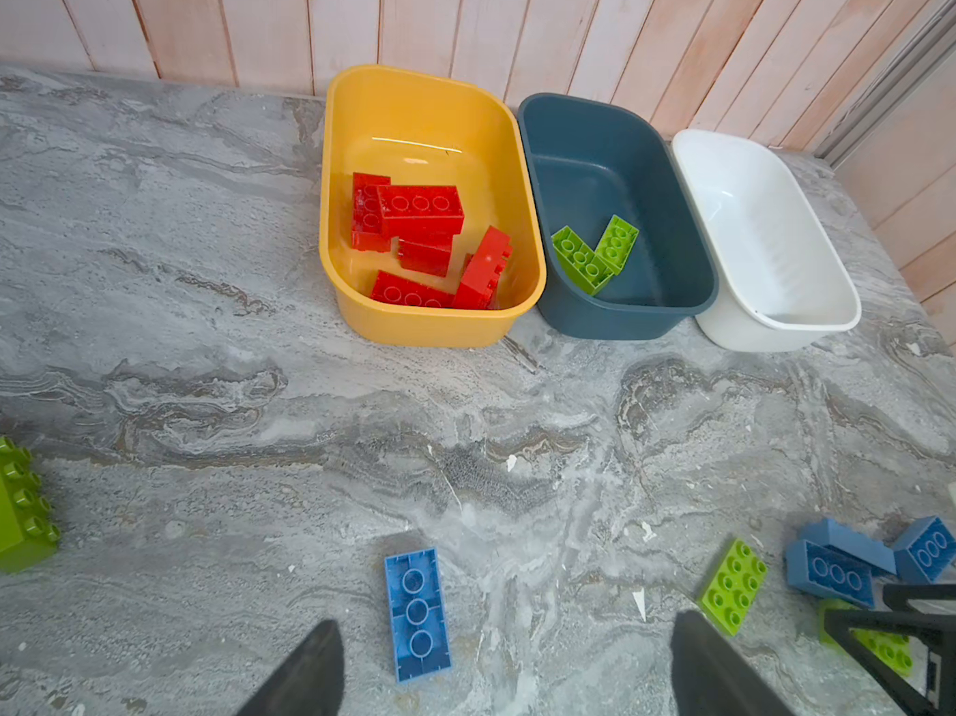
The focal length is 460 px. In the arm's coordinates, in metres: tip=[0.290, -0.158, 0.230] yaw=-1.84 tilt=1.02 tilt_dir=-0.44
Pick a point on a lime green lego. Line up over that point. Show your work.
Lime green lego: pixel (9, 532)
Spot straight below the gripper: (414, 650)
Error right in the picture ≈ -0.204 m
Error up in the picture ≈ 0.046 m
Picture right, in the arm's axes = (cos(yaw), sin(yaw)) = (cos(-1.84), sin(-1.84)) = (-0.266, -0.964)
Picture up, in the arm's axes = (-sin(yaw), cos(yaw)) = (0.964, -0.266)
Move = error right × picture right + error up × picture up = -0.204 × (-0.266, -0.964) + 0.046 × (0.964, -0.266) = (0.099, 0.184) m
Target = tip + move = (0.290, -0.158) + (0.099, 0.184) = (0.389, 0.026) m
Length of the move = √(0.099² + 0.184²) = 0.209 m
Lined up already (within 0.02 m)? 0.209 ≥ 0.02, so no
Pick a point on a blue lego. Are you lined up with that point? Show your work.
Blue lego: pixel (419, 626)
Spot straight below the gripper: (414, 650)
Error right in the picture ≈ 0.002 m
Error up in the picture ≈ 0.012 m
Picture right, in the arm's axes = (cos(yaw), sin(yaw)) = (cos(-1.84), sin(-1.84)) = (-0.266, -0.964)
Picture up, in the arm's axes = (-sin(yaw), cos(yaw)) = (0.964, -0.266)
Move = error right × picture right + error up × picture up = 0.002 × (-0.266, -0.964) + 0.012 × (0.964, -0.266) = (0.011, -0.005) m
Target = tip + move = (0.290, -0.158) + (0.011, -0.005) = (0.301, -0.163) m
Length of the move = √(0.011² + (-0.005)²) = 0.012 m
Lined up (within 0.02 m)? 0.012 < 0.02, so yes
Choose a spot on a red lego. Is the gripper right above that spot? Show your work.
Red lego: pixel (482, 273)
Spot straight below the gripper: (414, 650)
Error right in the picture ≈ 0.023 m
Error up in the picture ≈ 0.230 m
Picture right, in the arm's axes = (cos(yaw), sin(yaw)) = (cos(-1.84), sin(-1.84)) = (-0.266, -0.964)
Picture up, in the arm's axes = (-sin(yaw), cos(yaw)) = (0.964, -0.266)
Move = error right × picture right + error up × picture up = 0.023 × (-0.266, -0.964) + 0.230 × (0.964, -0.266) = (0.216, -0.083) m
Target = tip + move = (0.290, -0.158) + (0.216, -0.083) = (0.506, -0.241) m
Length of the move = √(0.216² + (-0.083)²) = 0.231 m
Lined up (within 0.02 m)? 0.231 ≥ 0.02, so no
